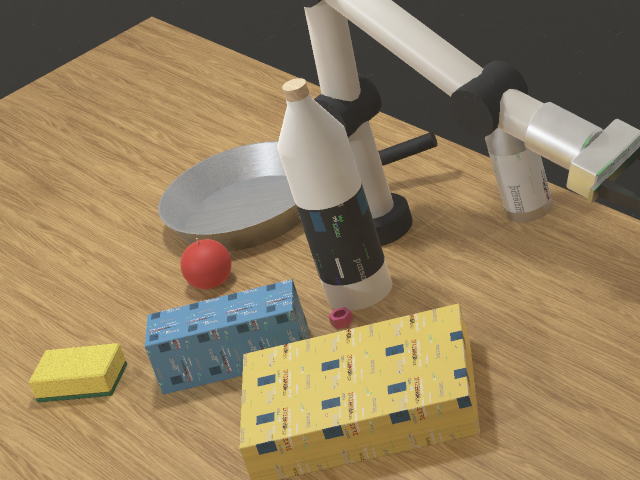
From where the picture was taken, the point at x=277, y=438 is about 8.7 ft away.
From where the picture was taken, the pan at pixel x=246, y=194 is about 10.8 ft away.
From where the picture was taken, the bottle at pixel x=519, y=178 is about 9.8 ft away.
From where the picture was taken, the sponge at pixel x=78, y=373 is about 9.7 ft away.
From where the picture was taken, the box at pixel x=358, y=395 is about 8.8 ft away.
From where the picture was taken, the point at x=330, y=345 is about 9.2 ft away.
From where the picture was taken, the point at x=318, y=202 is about 9.4 ft away.
